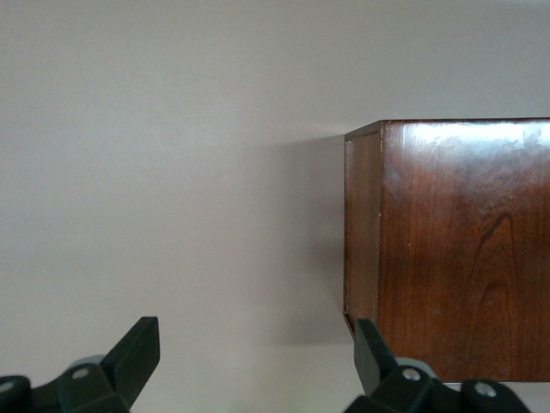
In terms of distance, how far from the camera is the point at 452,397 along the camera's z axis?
0.100 m

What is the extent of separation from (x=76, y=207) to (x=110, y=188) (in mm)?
76

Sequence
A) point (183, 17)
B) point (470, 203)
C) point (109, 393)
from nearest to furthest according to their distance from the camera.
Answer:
point (109, 393), point (470, 203), point (183, 17)

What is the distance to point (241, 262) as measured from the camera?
0.633m

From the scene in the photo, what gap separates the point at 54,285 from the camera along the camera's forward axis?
25.03 inches

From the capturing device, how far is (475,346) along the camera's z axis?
43.2 centimetres

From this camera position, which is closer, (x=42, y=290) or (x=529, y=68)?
(x=529, y=68)

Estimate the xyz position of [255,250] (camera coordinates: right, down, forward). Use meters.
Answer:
(-0.042, 0.077, 0.630)

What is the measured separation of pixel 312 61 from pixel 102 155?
0.414 m

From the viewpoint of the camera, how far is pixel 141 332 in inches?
5.26

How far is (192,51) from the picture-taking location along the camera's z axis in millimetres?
582

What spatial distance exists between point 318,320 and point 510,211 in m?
0.384

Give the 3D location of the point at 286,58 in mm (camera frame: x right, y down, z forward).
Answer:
(16, -266, 585)

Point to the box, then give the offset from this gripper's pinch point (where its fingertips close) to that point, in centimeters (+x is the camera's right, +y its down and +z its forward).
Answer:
[447, 249], offset (22.2, -1.3, 24.9)

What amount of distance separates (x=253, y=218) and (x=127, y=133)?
27.4 centimetres

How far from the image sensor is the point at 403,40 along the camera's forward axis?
58.2 cm

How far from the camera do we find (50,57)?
58.1cm

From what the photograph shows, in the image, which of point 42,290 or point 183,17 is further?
point 42,290
